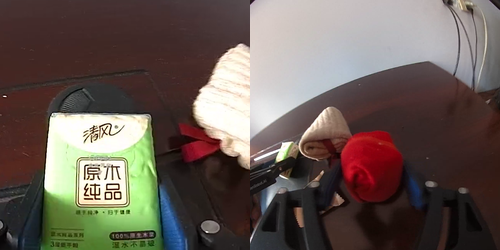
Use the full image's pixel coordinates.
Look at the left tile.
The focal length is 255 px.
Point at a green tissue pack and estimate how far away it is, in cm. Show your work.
Position in the image: (102, 190)
Edges: (44, 188), (157, 189)
Size in pixels = √((157 - 44)² + (189 - 188)²) = 113 px
True size ≈ 4.6 cm
Depth = focal length × true size / size in pixels = 255 × 4.6 / 113 = 10.4 cm
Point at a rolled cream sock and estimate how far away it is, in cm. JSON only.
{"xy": [249, 111], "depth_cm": 13.3}
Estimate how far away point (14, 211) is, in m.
0.082
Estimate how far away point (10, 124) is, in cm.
16.0
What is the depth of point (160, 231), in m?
0.090
